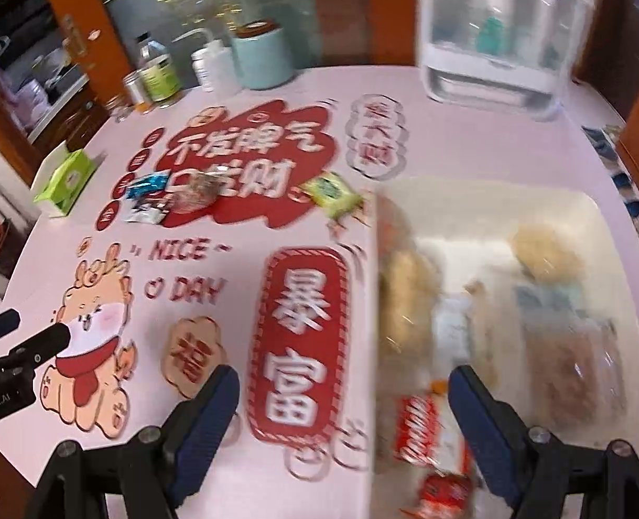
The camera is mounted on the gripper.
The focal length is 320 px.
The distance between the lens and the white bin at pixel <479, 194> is 0.268 m.
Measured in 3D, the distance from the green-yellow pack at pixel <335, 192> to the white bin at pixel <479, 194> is 0.164 m.
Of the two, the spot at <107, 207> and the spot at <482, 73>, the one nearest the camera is the spot at <482, 73>.
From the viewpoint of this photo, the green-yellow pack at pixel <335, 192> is 0.368 m away.
